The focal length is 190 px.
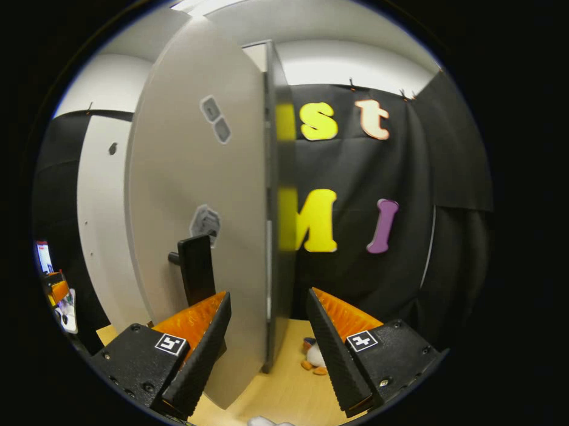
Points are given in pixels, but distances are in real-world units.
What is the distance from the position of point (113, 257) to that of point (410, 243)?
3.946 feet

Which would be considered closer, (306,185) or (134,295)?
(134,295)

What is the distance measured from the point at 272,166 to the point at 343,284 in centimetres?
76.3

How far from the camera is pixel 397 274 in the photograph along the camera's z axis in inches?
29.43

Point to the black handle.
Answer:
(194, 269)

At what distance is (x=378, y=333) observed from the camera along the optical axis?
6.6 cm

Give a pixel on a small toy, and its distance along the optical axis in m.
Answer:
[313, 355], 0.409 m

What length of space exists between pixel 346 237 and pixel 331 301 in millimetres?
702

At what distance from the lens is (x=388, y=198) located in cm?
72.1

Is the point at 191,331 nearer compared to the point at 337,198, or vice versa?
the point at 191,331

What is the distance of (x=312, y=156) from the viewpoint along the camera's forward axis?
75.4 cm

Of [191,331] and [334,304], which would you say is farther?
[334,304]

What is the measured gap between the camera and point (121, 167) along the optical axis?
370 mm

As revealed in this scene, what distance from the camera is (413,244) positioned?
71.5 centimetres

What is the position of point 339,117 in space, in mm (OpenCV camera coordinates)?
(271, -510, 703)

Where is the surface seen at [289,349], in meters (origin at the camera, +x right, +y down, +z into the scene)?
(0.044, 0.594, 0.514)

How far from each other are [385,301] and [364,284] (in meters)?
0.209

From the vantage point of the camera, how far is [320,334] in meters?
0.096

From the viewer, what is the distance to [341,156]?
28.88 inches
